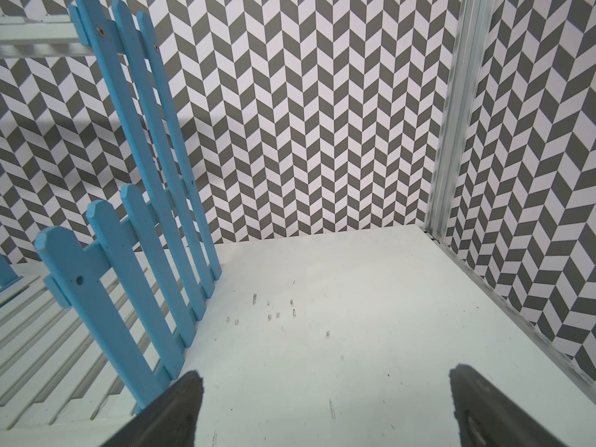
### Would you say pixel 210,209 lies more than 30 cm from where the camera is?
Yes.

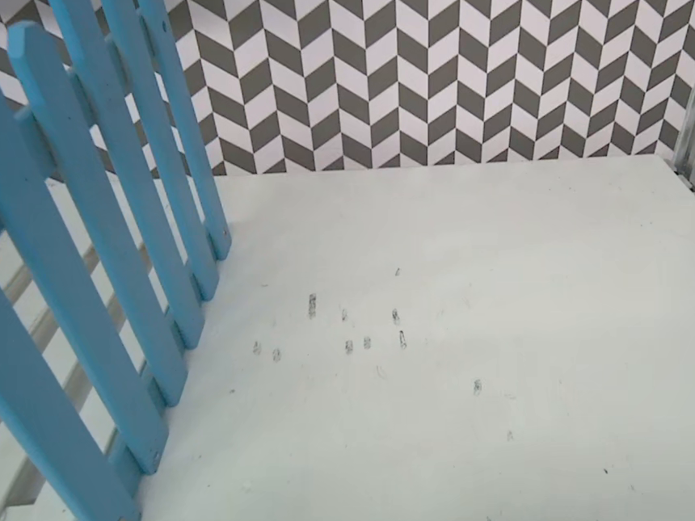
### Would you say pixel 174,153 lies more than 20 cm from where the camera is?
Yes.

